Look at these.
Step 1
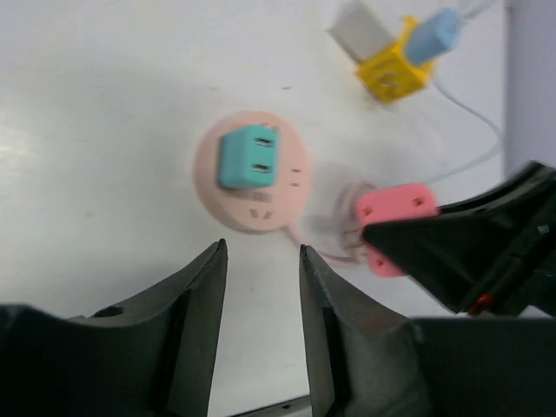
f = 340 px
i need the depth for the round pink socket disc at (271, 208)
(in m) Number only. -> 0.289
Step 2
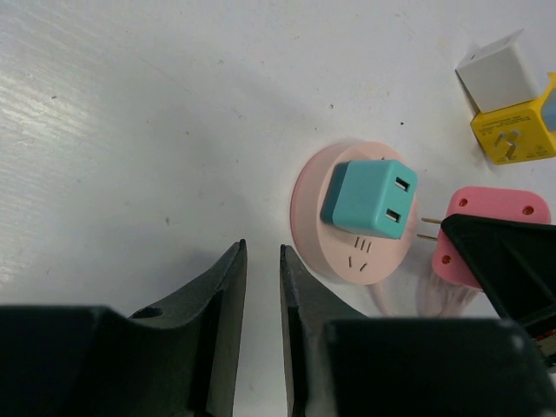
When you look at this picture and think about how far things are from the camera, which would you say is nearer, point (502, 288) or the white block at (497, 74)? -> point (502, 288)
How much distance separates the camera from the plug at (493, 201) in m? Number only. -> 0.208
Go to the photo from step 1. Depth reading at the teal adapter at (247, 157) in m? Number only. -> 0.223
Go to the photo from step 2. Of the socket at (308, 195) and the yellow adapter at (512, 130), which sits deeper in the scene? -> yellow adapter
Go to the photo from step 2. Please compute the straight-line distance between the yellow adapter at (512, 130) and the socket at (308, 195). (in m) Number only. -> 0.239
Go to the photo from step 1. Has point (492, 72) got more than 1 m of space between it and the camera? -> nope
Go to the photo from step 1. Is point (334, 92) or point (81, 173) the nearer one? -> point (81, 173)
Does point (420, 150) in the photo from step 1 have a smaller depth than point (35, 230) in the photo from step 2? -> nope
